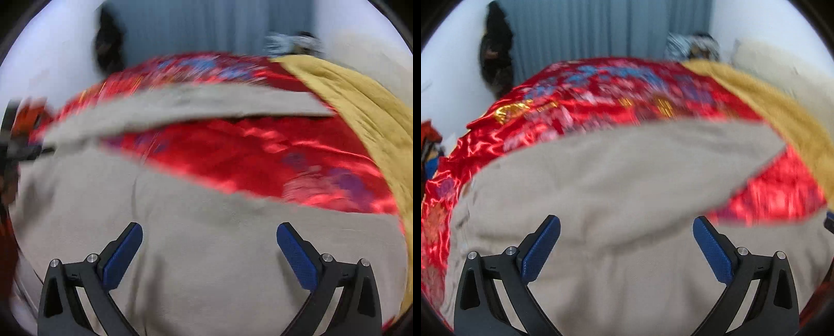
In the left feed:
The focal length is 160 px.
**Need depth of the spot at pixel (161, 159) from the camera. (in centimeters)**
About 21.3 cm

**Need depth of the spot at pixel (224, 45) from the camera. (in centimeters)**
About 167.8 cm

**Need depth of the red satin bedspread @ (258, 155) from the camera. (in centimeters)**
About 20.7 cm

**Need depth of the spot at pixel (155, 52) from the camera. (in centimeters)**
About 186.4 cm

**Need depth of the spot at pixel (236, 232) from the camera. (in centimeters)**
About 13.3 cm

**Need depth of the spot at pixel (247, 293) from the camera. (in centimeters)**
About 9.6 cm

